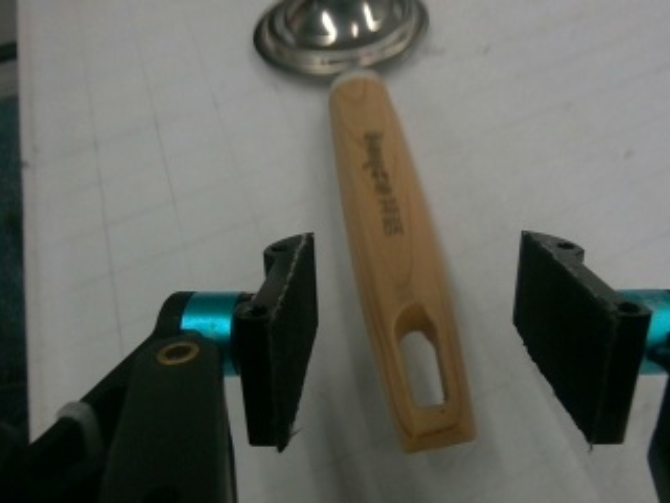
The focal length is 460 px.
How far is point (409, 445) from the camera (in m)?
0.107
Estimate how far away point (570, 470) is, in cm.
10.4
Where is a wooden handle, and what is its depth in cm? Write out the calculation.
Pixel: (396, 256)
Opposite edges: (353, 269), (437, 250)
Size in the image = √((437 - 353)² + (269 - 250)²) = 86 px
True size ≈ 2.2 cm
Distance from the camera = focal length · true size / size in the image = 460 · 2.2 / 86 = 11.8 cm
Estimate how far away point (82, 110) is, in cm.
17.8
